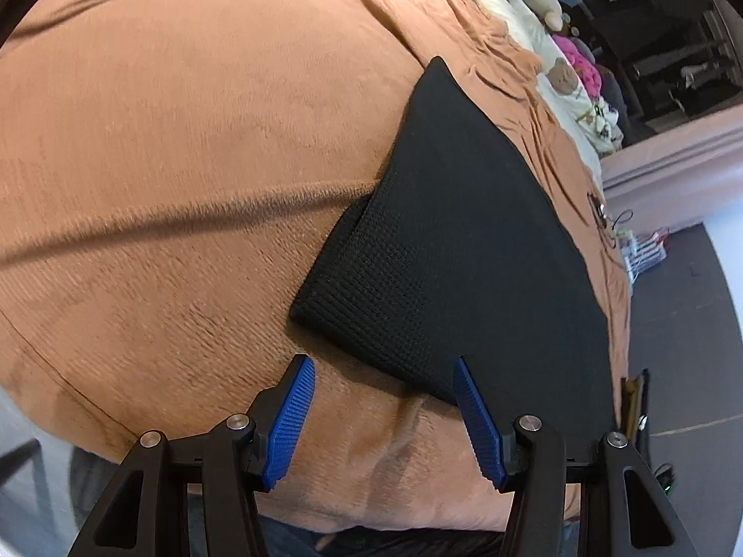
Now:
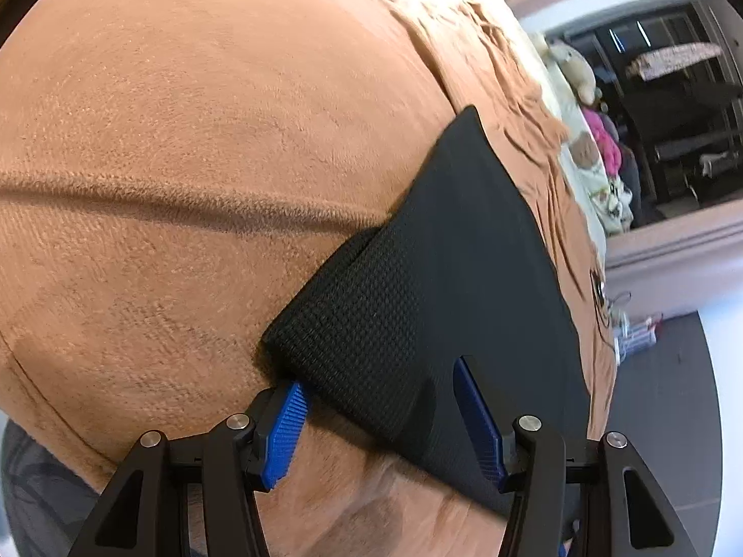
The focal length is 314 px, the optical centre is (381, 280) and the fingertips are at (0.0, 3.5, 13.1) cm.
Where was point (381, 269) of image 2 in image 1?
[379, 232]
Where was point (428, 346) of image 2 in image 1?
[434, 297]
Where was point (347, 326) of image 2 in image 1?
[359, 288]
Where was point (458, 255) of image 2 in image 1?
[447, 205]
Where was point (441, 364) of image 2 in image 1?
[452, 313]
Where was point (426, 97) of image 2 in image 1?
[391, 60]
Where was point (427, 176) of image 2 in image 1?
[406, 136]
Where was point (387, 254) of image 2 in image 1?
[381, 218]
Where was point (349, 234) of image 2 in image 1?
[345, 206]
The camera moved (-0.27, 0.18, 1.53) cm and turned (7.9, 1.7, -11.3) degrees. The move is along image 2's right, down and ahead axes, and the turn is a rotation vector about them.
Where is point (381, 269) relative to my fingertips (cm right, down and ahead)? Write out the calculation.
Same point in image 1: (379, 232)
Lens distortion: small
Without the rotation = (379, 232) rotated by (-7.9, -1.7, 11.3) degrees = (375, 275)
Disparity in x = 375 - 381 = -6 px, too small to triangulate
Depth ≈ 14.2 cm
Right of the camera = (x - centre x) × depth / focal length = (381 - 381) × 14.2 / 314 = 0.0 cm
Down from the camera = (y - centre y) × depth / focal length = (269 - 280) × 14.2 / 314 = -0.5 cm
From the fingertips = (right, down, depth) - fingertips = (0.0, -0.5, 14.2) - (0.0, 3.5, 13.1) = (0.0, -4.0, 1.1) cm
Between the fingers? no
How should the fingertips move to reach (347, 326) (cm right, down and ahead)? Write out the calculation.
Same point in image 1: (359, 288)
Lens distortion: small
Without the rotation = (359, 288) rotated by (-7.9, -1.7, 11.3) degrees = (344, 326)
Disparity in x = 344 - 347 = -3 px, too small to triangulate
Depth ≈ 12.0 cm
Right of the camera = (x - centre x) × depth / focal length = (347 - 381) × 12.0 / 314 = -1.3 cm
Down from the camera = (y - centre y) × depth / focal length = (326 - 280) × 12.0 / 314 = 1.8 cm
From the fingertips = (right, down, depth) - fingertips = (-1.3, 1.8, 12.0) - (0.0, 3.5, 13.1) = (-1.3, -1.7, -1.1) cm
Between the fingers? no
